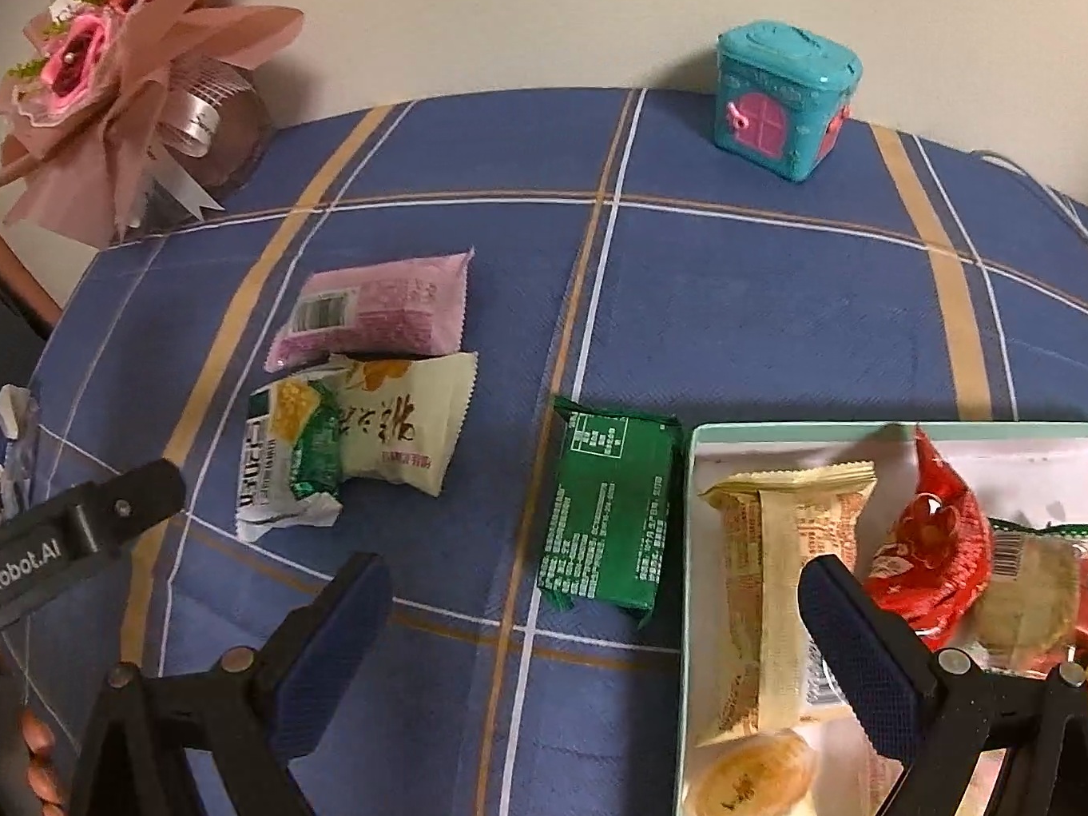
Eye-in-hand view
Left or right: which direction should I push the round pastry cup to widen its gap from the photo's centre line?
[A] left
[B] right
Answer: B
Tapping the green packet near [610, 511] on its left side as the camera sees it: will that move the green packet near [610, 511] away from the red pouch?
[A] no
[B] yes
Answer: A
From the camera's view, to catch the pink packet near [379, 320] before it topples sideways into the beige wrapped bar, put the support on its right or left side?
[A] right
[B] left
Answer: A
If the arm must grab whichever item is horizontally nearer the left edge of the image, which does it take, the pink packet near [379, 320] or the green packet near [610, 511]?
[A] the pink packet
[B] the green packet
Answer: A
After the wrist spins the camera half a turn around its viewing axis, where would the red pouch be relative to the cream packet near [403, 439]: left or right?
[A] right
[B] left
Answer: B
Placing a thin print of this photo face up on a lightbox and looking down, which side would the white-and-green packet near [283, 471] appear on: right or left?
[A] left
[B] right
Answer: A
